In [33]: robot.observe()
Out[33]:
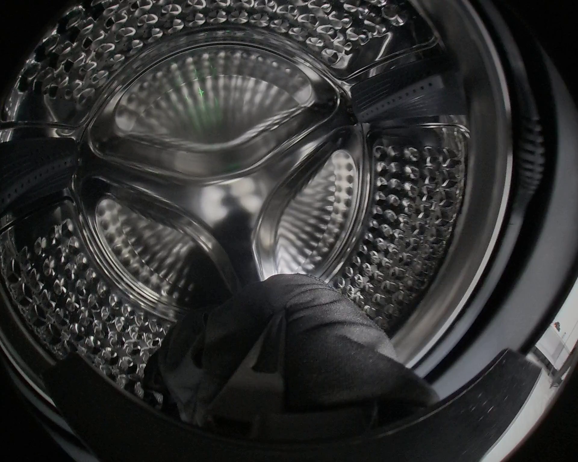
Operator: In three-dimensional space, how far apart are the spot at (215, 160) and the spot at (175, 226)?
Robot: 10.0 centimeters.
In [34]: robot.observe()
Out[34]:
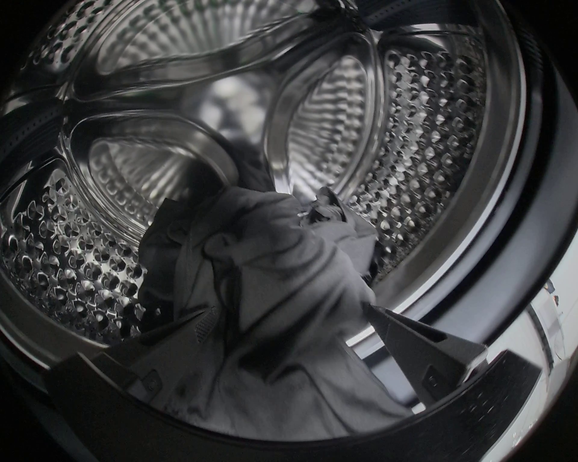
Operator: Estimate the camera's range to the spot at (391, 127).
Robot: 19.5 centimeters.
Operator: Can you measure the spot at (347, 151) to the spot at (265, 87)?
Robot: 18.4 centimeters.
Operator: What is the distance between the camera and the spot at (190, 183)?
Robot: 18.2 centimeters.
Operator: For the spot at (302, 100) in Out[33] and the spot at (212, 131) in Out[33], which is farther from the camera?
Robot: The spot at (302, 100) in Out[33].
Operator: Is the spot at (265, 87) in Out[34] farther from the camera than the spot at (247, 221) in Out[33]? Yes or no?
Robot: No.
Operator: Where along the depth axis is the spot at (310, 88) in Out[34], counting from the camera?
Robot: 14.6 centimeters.
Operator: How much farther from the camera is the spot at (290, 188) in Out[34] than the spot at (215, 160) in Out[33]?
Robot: 7.4 centimeters.
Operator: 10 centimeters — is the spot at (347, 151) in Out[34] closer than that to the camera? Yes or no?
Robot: No.
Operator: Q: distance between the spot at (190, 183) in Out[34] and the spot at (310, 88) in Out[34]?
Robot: 19.3 centimeters.
